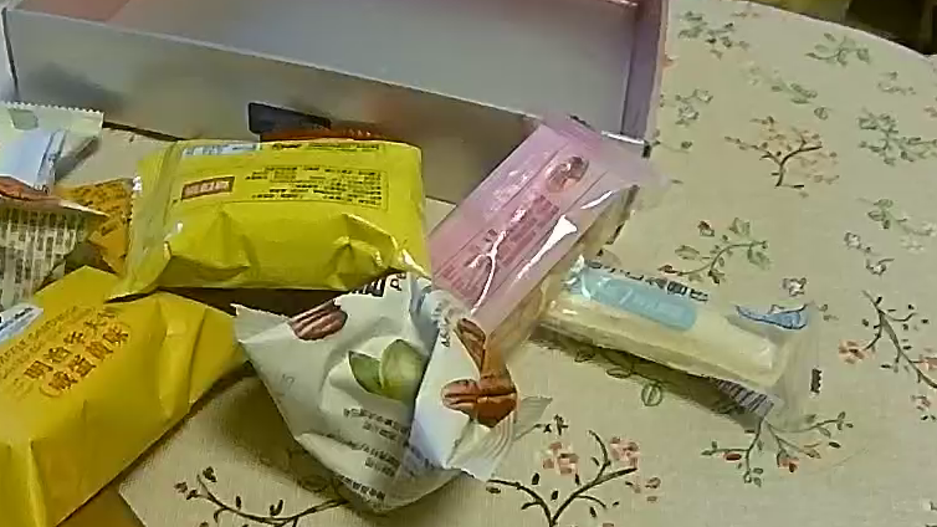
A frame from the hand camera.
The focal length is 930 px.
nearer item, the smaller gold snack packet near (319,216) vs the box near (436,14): the smaller gold snack packet
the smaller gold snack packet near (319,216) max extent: 82 mm
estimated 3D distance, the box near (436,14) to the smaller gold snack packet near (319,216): 230 mm
